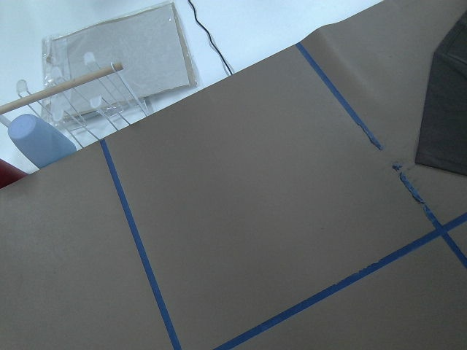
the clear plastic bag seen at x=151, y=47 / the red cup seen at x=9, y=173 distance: 16.5 in
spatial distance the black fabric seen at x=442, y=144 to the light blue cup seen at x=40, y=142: 26.2 in
